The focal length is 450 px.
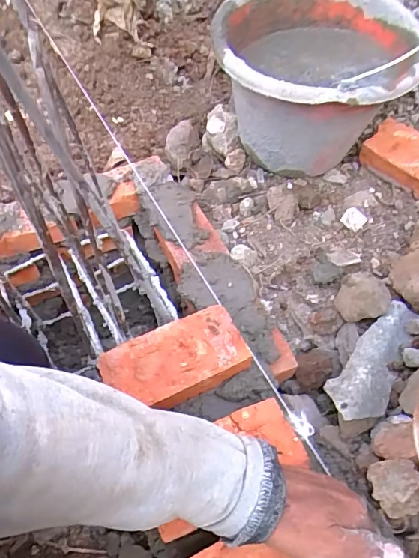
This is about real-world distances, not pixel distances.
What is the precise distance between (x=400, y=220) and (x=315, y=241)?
0.133 meters

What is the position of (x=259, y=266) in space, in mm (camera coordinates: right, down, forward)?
(75, -18, 665)

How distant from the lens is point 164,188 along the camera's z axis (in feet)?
2.383

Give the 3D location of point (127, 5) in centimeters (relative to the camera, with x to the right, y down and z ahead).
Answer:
(-15.0, -49.9, 85.3)

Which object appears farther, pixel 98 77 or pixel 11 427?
pixel 98 77

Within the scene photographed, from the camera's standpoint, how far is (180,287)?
0.625 meters

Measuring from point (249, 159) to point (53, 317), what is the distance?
1.482 ft

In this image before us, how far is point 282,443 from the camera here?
0.431 m

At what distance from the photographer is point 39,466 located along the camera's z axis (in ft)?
0.801

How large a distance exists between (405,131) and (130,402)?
638mm

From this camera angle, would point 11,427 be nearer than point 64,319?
Yes

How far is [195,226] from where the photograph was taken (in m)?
0.676

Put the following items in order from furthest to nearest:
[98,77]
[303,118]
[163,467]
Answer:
[98,77] → [303,118] → [163,467]

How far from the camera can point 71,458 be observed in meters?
0.253

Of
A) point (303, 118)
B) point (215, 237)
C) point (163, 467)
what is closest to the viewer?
point (163, 467)

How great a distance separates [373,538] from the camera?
1.022 ft

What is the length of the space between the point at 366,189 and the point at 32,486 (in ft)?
2.139

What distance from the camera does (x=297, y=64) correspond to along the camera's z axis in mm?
688

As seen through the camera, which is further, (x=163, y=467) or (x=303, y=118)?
(x=303, y=118)

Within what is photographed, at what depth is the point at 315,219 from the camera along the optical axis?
71.6cm

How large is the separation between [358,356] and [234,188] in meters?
0.350

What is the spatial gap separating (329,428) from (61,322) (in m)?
0.493

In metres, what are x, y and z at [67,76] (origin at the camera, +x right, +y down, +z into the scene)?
(-0.281, -0.399, 0.915)
